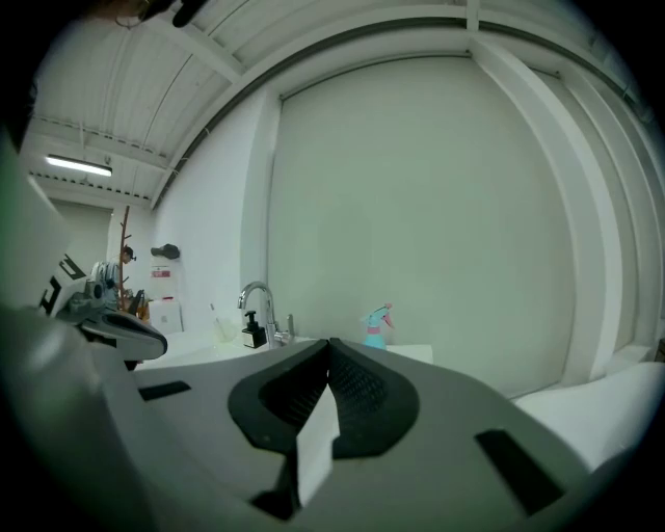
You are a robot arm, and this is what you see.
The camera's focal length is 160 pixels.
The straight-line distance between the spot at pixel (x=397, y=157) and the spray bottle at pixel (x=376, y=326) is 26 inches.
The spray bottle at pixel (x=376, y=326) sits 14 inches from the camera.
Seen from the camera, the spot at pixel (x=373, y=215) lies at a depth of 23 inches.
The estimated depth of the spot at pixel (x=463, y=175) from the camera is 18 inches.
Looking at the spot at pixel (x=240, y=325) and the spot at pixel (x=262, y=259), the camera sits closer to the spot at pixel (x=240, y=325).
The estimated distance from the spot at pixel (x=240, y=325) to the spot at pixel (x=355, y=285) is 22 inches.
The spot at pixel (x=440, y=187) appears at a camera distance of 19 inches.
